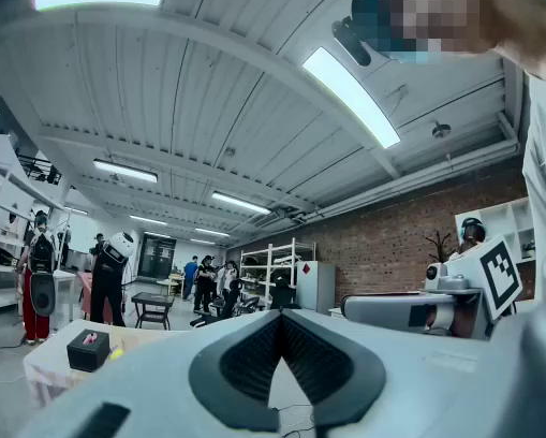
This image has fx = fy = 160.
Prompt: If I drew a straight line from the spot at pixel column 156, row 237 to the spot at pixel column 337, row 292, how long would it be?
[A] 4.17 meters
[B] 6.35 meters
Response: B

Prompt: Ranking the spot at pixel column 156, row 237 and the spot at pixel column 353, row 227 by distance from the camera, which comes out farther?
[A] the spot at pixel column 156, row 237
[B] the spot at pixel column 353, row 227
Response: A

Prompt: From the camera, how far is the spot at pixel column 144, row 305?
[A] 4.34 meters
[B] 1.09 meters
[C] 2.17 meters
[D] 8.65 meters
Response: C

